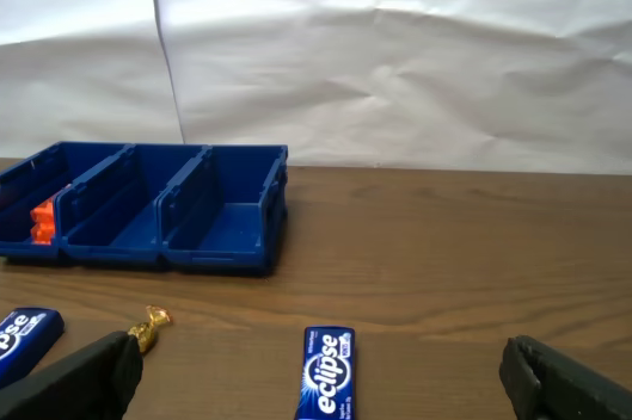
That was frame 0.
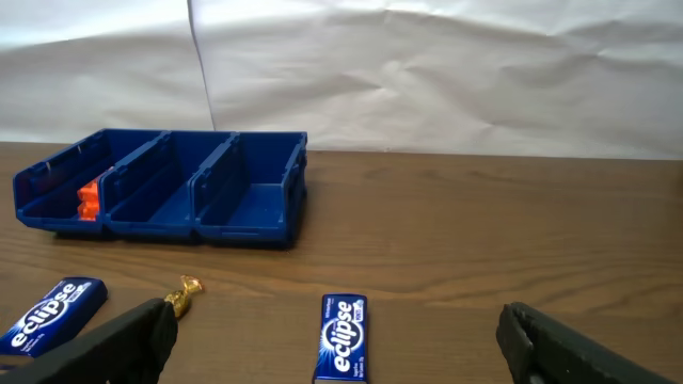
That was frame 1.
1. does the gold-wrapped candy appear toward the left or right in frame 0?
Left
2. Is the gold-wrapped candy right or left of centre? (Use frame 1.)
Left
